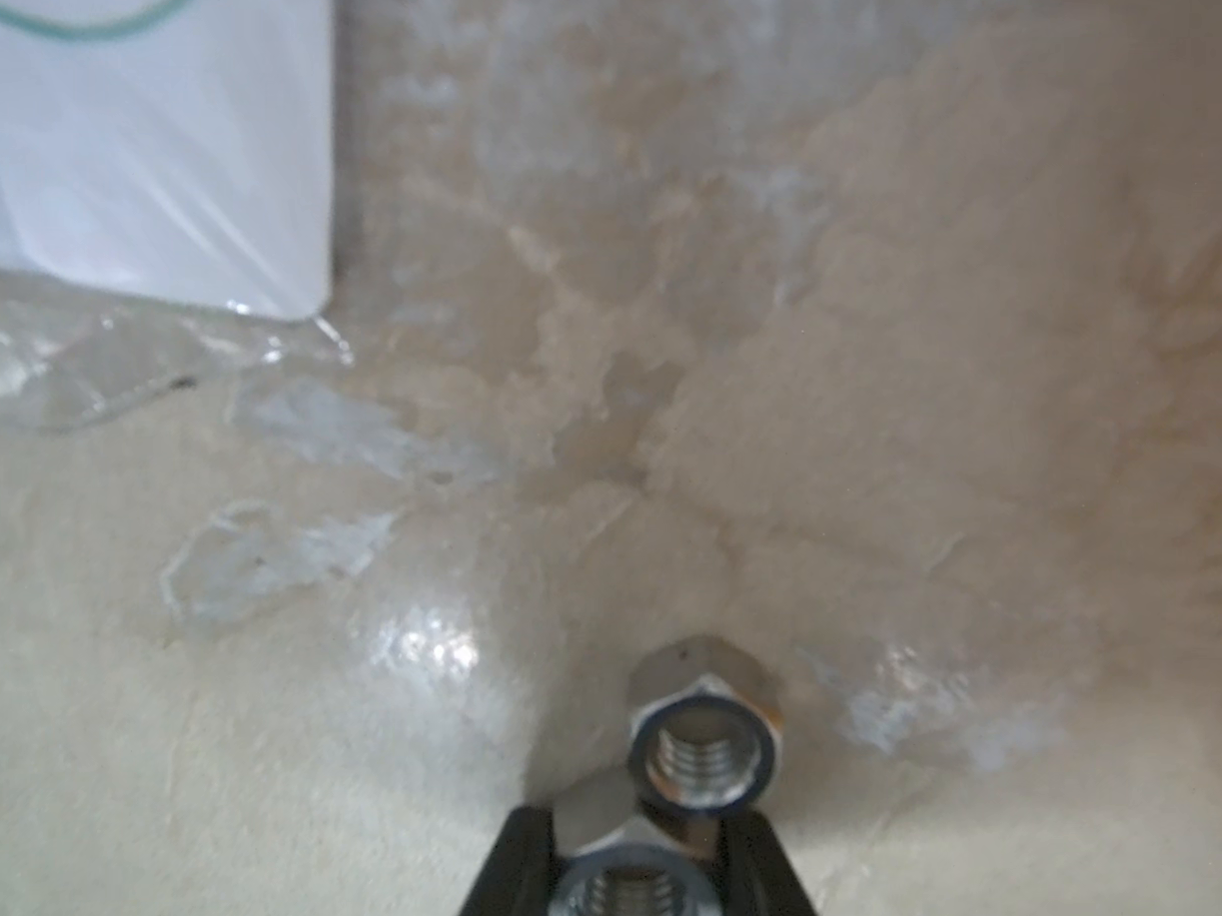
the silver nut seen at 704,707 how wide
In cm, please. Around 1.9 cm across.
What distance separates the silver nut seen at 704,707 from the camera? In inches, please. That's 3.3 in.
